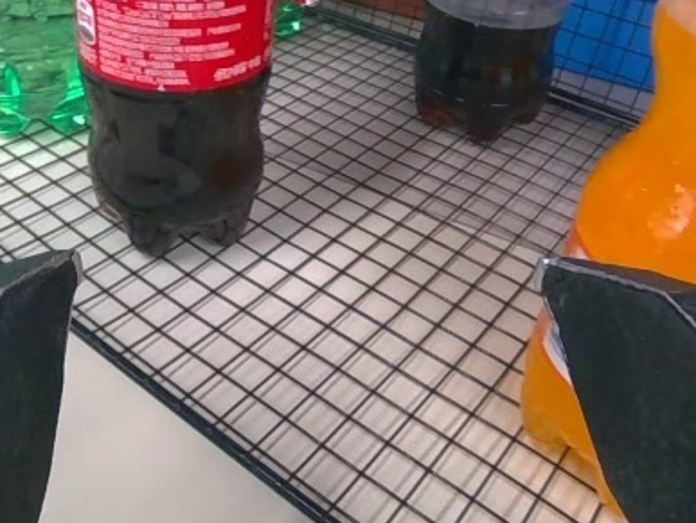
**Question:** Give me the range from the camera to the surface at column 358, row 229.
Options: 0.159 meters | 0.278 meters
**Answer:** 0.278 meters

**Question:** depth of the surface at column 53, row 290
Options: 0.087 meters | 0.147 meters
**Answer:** 0.087 meters

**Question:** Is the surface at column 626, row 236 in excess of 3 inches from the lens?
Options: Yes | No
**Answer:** Yes

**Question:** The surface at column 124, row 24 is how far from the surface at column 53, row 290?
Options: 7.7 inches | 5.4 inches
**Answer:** 5.4 inches

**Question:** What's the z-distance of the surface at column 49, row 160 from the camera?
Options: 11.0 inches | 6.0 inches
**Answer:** 11.0 inches

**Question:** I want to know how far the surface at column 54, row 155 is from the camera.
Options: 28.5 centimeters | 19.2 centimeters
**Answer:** 28.5 centimeters

